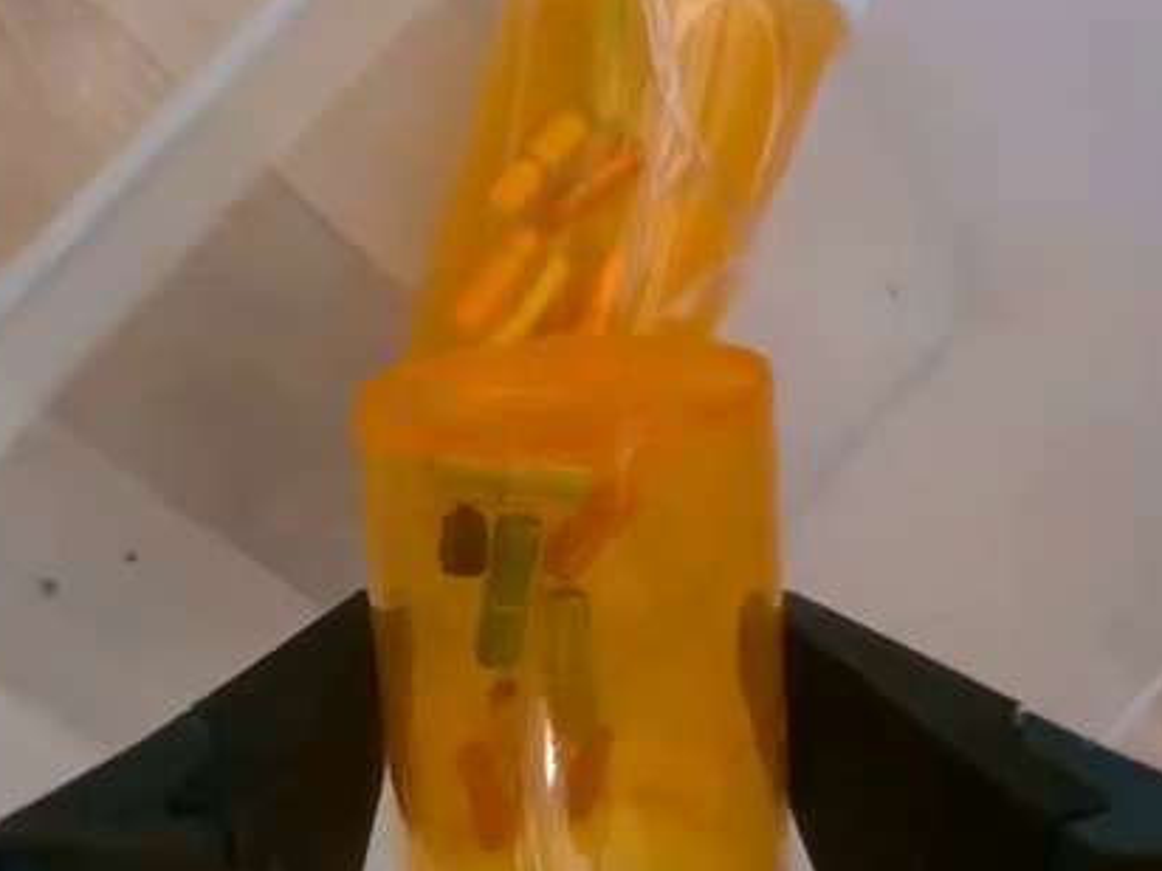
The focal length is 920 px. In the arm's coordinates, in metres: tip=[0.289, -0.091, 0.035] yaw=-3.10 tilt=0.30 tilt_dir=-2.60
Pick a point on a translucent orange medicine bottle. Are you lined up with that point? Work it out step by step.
Translucent orange medicine bottle: pixel (568, 610)
Going straight down, the gripper lands at: (591, 636)
Offset right in the picture: about -0.009 m
Offset up in the picture: about 0.010 m
Picture right, in the arm's axes = (cos(yaw), sin(yaw)) = (cos(-3.10), sin(-3.10)) = (-0.999, -0.042)
Picture up, in the arm's axes = (-sin(yaw), cos(yaw)) = (0.042, -0.999)
Move = offset right * picture right + offset up * picture up = -0.009 * (-0.999, -0.042) + 0.010 * (0.042, -0.999) = (0.009, -0.010) m
Goal = tip + move = (0.289, -0.091) + (0.009, -0.010) = (0.298, -0.101) m
Length of the move = sqrt(0.009^2 + (-0.010)^2) = 0.013 m
Lined up (within 0.02 m)? 0.013 < 0.02, so yes
